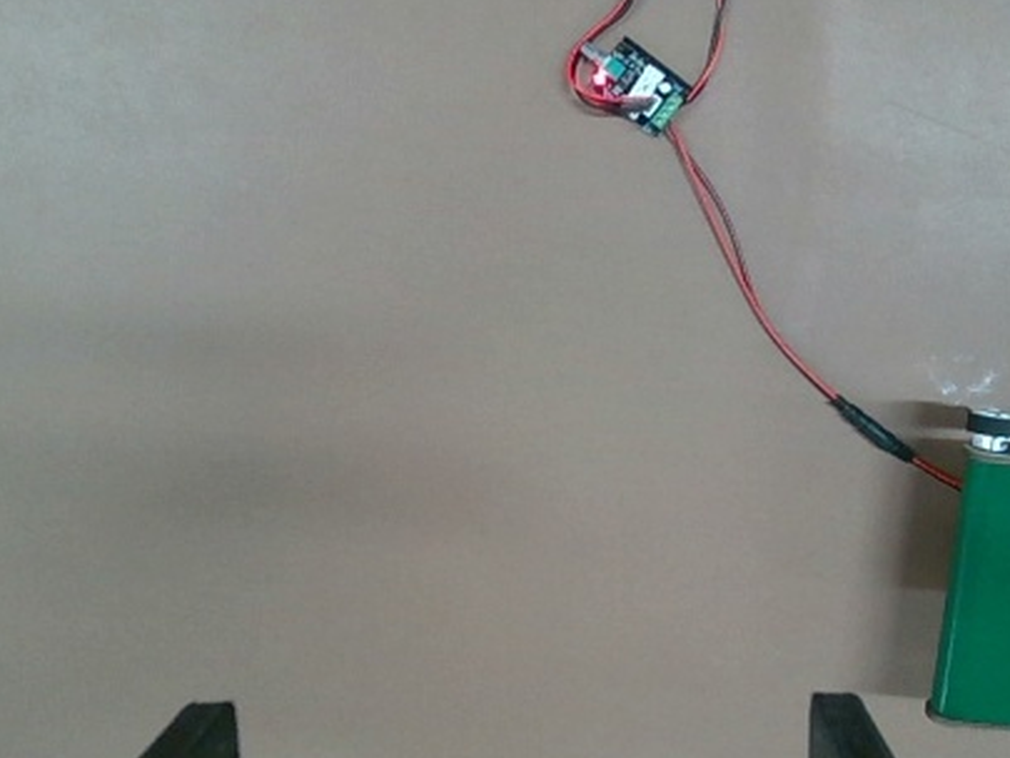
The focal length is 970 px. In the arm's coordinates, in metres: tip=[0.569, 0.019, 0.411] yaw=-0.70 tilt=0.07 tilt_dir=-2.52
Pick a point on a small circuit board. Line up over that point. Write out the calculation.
Small circuit board: at (629, 76)
Going straight down, the gripper lands at: (587, 347)
Offset right in the picture ≈ 0.028 m
Offset up in the picture ≈ 0.157 m
Picture right, in the arm's axes = (cos(yaw), sin(yaw)) = (cos(-0.70), sin(-0.70)) = (0.765, -0.644)
Picture up, in the arm's axes = (-sin(yaw), cos(yaw)) = (0.644, 0.765)
Move = offset right × picture right + offset up × picture up = 0.028 × (0.765, -0.644) + 0.157 × (0.644, 0.765) = (0.123, 0.102) m
New position = tip + move = (0.569, 0.019) + (0.123, 0.102) = (0.692, 0.121) m
Distance to move = √(0.123² + 0.102²) = 0.160 m
Lined up to begin with (within 0.02 m)? 0.160 ≥ 0.02, so no
